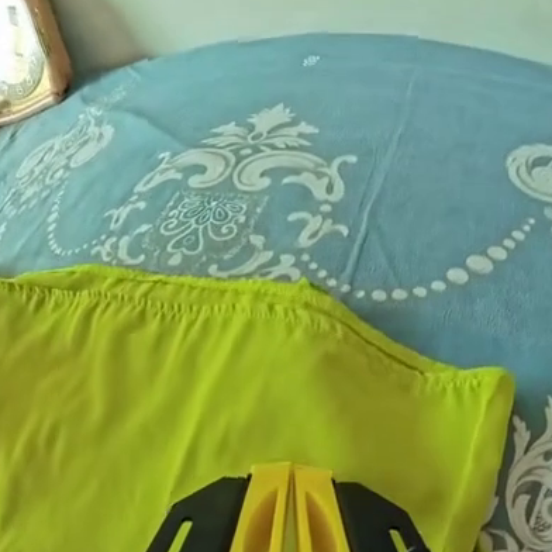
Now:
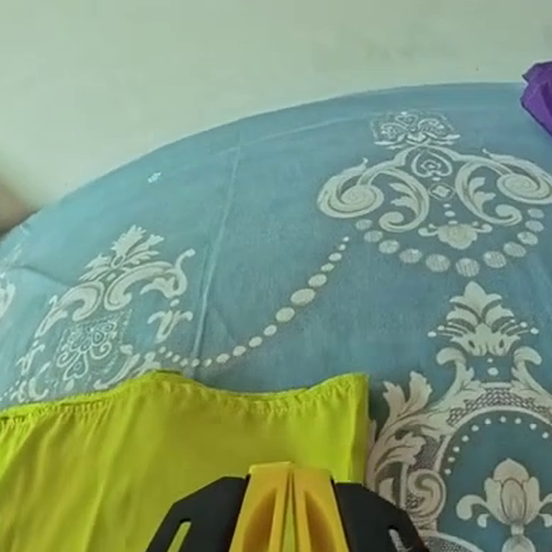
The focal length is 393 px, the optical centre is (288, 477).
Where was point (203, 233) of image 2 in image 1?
[369, 142]
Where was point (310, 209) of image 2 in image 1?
[497, 169]
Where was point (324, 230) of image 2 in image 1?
[510, 200]
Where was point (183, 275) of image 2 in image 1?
[340, 180]
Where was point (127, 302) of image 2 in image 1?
[263, 186]
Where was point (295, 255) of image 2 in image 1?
[475, 213]
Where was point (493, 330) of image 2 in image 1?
out of view
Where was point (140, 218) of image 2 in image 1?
[289, 99]
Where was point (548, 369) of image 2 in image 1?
out of view
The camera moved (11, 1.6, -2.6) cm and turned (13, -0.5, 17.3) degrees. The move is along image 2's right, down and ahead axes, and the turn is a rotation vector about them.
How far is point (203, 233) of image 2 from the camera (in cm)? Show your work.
In image 1: (369, 142)
Lens distortion: too large to triangulate
Estimated depth ≈ 48.4 cm
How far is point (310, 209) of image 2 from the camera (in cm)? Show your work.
In image 1: (497, 169)
Lens distortion: too large to triangulate
Estimated depth ≈ 43.1 cm
